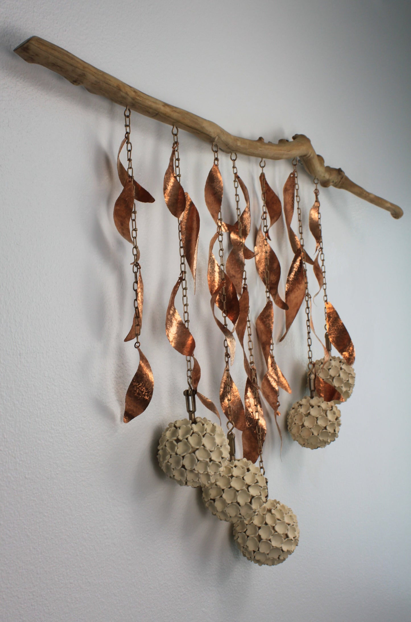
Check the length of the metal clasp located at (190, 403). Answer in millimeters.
46 mm
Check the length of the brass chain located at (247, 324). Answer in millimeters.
471 mm
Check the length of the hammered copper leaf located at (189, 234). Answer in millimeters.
138 mm
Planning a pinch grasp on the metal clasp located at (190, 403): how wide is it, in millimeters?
12 mm
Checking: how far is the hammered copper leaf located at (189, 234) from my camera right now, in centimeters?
94.6 cm
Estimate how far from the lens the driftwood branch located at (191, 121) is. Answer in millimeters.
943 mm
